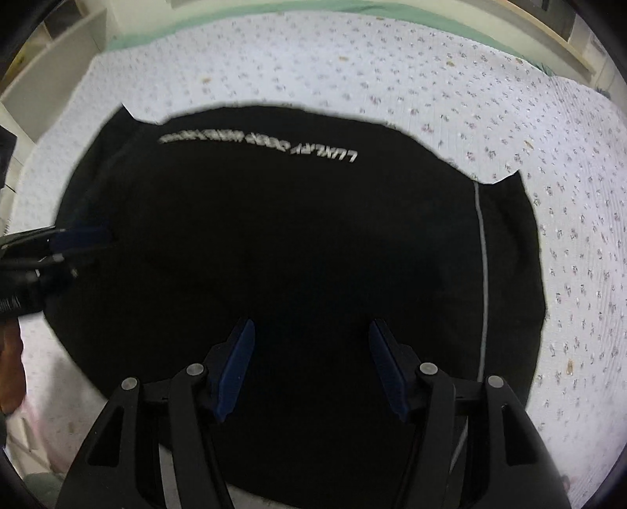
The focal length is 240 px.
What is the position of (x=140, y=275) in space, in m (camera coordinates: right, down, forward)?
(-0.114, 0.009, 0.130)

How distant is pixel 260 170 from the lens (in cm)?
15.2

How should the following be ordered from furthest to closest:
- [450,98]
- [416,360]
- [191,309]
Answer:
[450,98]
[191,309]
[416,360]

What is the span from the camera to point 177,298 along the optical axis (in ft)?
0.416

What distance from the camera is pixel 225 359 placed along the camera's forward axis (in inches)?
3.21

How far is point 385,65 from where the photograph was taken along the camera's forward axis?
26.1 centimetres

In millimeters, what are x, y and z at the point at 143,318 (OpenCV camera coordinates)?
(-107, 36, 121)

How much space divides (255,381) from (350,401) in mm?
51

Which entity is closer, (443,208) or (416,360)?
(416,360)

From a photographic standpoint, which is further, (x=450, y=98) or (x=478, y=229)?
(x=450, y=98)

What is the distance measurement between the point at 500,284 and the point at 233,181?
195 millimetres

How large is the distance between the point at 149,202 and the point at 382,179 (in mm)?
170

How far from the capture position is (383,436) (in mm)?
101

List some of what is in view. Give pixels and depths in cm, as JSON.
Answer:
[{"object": "bedspread", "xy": [431, 78], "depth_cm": 24.8}]

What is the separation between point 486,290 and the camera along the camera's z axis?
0.414 ft

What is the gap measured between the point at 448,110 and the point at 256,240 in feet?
0.963

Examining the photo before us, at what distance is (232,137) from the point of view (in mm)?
162

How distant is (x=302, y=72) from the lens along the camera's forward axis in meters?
0.264
